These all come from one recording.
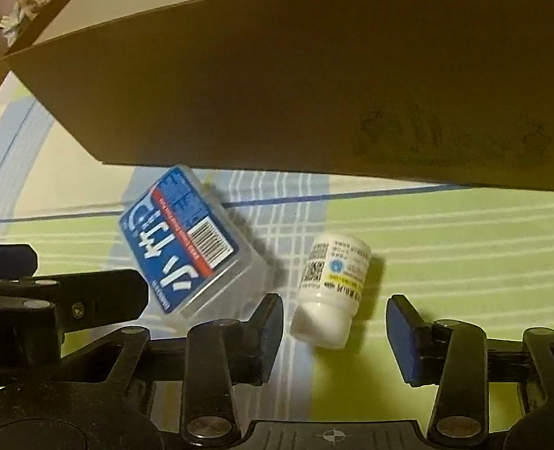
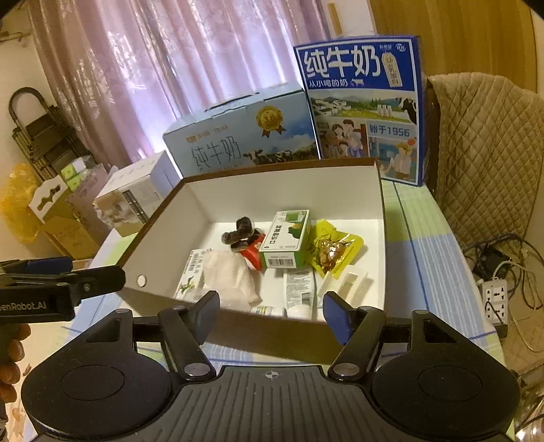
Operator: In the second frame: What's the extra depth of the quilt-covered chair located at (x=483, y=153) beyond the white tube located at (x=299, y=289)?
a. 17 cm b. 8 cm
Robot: b
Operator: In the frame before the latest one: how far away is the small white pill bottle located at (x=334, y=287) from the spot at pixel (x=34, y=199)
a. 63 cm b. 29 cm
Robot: b
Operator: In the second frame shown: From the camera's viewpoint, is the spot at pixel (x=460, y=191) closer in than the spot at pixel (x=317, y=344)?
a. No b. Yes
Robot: a
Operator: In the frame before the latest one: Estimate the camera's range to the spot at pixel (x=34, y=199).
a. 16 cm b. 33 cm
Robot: b
